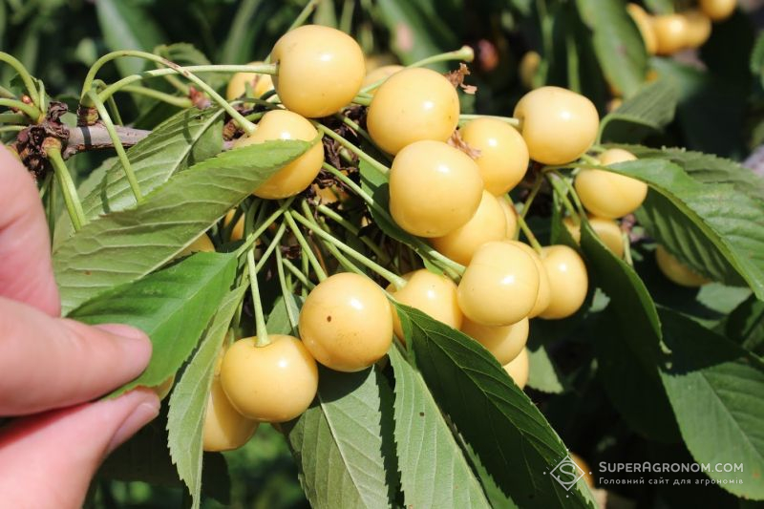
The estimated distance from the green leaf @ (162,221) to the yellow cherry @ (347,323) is 4 centimeters.
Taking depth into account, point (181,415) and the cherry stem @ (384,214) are 6 centimeters apart.
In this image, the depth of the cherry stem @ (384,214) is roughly 25 centimeters.
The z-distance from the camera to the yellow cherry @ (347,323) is 23 centimeters.
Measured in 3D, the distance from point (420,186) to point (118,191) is 7 centimeters.
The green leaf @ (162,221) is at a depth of 23 centimeters.
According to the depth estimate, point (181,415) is 23 centimeters from the camera.
